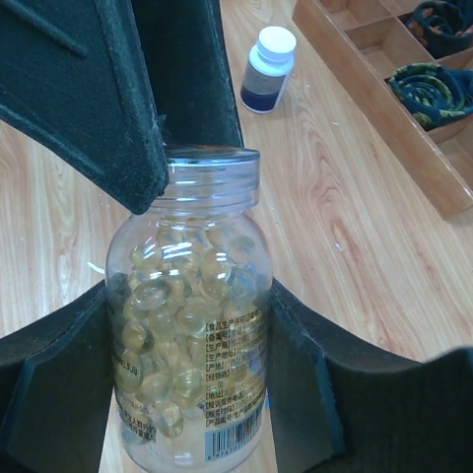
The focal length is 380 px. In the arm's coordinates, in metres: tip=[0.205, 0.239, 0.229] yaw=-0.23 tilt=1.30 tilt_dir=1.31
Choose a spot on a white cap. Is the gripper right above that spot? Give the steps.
White cap: pixel (276, 43)
Spot straight below the gripper: (192, 284)
Offset right in the image: about 0.091 m
Offset up in the image: about 0.297 m
Image right, in the arm's axes = (cos(yaw), sin(yaw)) = (cos(-0.23), sin(-0.23)) = (0.974, -0.228)
Image up, in the arm's axes = (-sin(yaw), cos(yaw)) = (0.228, 0.974)
Move = offset right * image right + offset up * image up = 0.091 * (0.974, -0.228) + 0.297 * (0.228, 0.974) = (0.156, 0.269) m
Goal = tip + move = (0.205, 0.239) + (0.156, 0.269) = (0.361, 0.508) m
Distance to move = sqrt(0.156^2 + 0.269^2) = 0.311 m
Lined up (within 0.02 m)? 0.311 >= 0.02, so no
